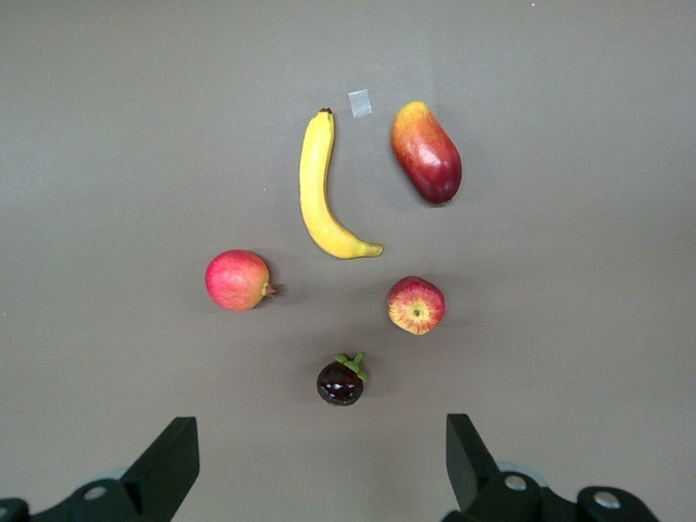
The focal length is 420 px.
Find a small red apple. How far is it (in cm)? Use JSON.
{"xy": [417, 301], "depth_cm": 50.4}
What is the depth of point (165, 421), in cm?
62.4
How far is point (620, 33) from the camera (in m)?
0.490
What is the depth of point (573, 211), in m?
0.531
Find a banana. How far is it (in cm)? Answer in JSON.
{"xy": [330, 234], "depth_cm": 52.5}
